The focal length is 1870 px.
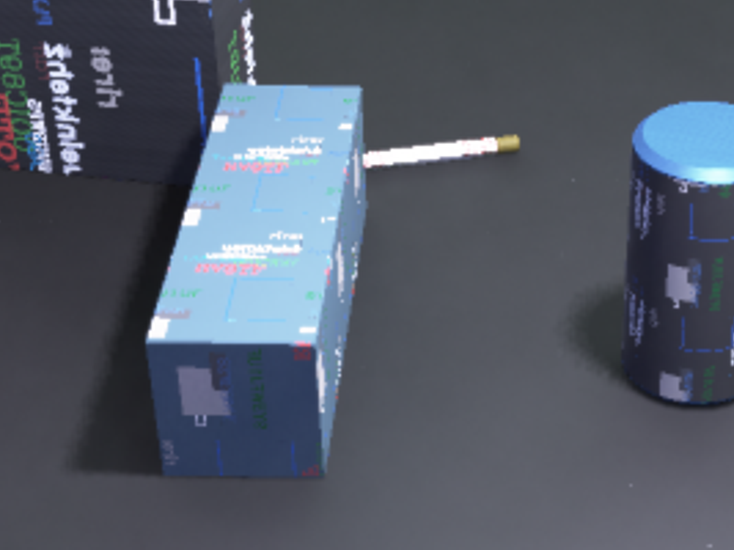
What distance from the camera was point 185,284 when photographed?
79.1 centimetres

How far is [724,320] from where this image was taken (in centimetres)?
79.2

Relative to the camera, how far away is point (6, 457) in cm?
81.3

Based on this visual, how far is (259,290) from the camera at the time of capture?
786 mm

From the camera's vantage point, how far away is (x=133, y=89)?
96.8 centimetres

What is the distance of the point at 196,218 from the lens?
0.834 meters

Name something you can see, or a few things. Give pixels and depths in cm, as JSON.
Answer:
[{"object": "can", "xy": [702, 251], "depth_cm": 77.3}, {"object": "pencil", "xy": [441, 152], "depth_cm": 100.3}, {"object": "box", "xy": [262, 287], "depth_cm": 78.7}]

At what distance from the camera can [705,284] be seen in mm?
782

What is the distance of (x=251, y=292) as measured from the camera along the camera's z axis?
0.784 m
